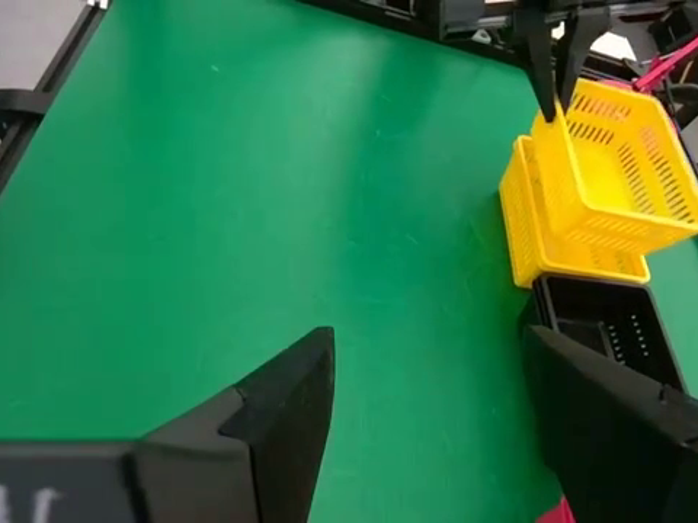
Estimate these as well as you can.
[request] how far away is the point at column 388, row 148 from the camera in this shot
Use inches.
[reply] About 19.1 inches.
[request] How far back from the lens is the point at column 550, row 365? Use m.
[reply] About 0.088 meters.
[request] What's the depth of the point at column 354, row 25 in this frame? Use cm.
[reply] About 58.2 centimeters.
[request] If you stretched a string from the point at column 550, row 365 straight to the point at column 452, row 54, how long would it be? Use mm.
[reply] About 598 millimeters.
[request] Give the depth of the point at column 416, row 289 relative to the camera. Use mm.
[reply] About 405 millimeters.
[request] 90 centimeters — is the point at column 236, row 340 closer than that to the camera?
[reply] Yes.
